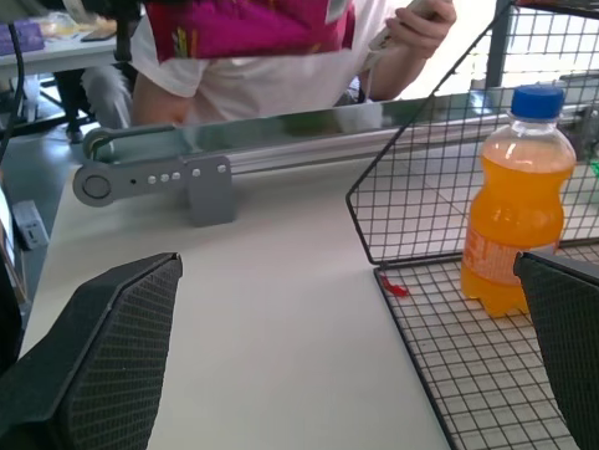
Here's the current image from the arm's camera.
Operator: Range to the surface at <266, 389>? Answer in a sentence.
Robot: The depth of the surface at <266, 389> is 0.308m.
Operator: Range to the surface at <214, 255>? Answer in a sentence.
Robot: The depth of the surface at <214, 255> is 0.444m.
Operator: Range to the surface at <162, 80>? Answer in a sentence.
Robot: The depth of the surface at <162, 80> is 0.708m.
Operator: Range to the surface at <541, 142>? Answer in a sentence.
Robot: The depth of the surface at <541, 142> is 0.307m.
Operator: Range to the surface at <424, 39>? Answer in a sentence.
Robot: The depth of the surface at <424, 39> is 0.740m.
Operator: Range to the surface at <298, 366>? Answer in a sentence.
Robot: The depth of the surface at <298, 366> is 0.324m.
